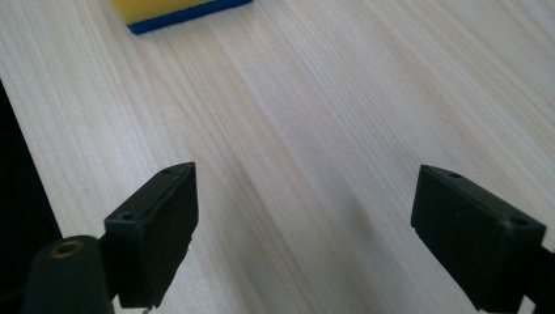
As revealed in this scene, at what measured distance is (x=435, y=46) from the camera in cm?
14.8

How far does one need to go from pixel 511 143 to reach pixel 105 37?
21.3cm

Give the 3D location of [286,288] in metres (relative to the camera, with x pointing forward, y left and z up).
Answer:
(0.120, -0.004, -0.056)

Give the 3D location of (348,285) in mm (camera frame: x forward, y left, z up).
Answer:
(120, -30, -55)

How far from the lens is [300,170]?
13.3 centimetres

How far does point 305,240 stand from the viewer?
4.91 inches

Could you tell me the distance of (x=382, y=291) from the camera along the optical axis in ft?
0.39

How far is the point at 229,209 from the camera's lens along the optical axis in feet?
0.42

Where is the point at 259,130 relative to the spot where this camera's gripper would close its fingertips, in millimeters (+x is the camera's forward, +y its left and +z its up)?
(26, 17, 19)

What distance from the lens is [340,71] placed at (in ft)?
0.48

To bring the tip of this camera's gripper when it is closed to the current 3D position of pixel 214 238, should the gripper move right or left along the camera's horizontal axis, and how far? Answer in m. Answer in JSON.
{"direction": "left", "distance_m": 0.037}

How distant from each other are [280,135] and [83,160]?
9.6cm

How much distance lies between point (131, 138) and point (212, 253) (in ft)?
0.23

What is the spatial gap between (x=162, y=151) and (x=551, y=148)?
18.3 cm

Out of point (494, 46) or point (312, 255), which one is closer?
point (312, 255)

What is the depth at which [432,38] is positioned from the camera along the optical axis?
0.15 metres

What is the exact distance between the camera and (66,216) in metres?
0.13

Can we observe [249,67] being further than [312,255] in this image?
Yes

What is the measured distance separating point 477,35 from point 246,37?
12.1 cm

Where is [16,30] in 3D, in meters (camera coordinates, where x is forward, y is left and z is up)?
(0.156, 0.143, 0.069)

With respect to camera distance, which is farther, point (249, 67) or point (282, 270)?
point (249, 67)

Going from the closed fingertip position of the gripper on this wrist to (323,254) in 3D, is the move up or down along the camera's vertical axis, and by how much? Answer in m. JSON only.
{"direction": "down", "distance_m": 0.036}

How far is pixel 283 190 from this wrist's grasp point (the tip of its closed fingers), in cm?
2.1

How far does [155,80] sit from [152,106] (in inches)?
0.58

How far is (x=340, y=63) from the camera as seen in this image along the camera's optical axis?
146 mm
